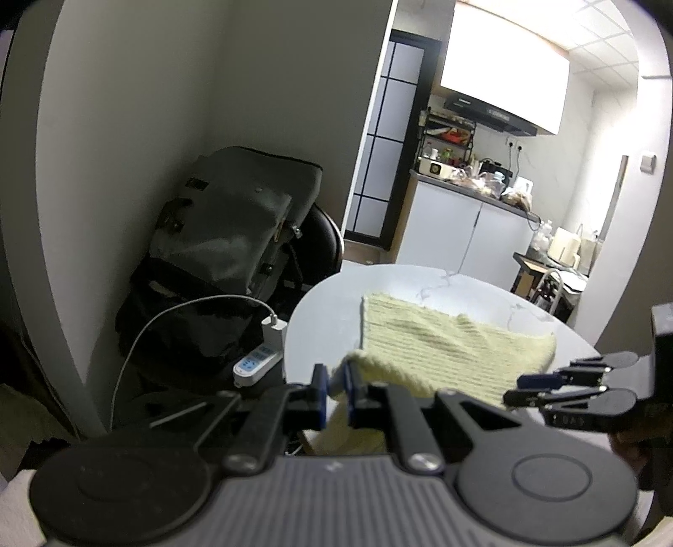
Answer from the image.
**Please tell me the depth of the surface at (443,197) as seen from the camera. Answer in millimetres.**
Maybe 1941mm.

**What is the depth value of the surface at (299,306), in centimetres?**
Approximately 37.6cm.

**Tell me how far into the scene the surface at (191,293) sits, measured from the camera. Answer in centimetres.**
Roughly 64.6cm.

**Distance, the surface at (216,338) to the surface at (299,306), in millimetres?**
Best guess: 304mm.

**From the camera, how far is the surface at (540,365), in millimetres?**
Approximately 339mm.

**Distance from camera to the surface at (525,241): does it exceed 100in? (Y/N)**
N

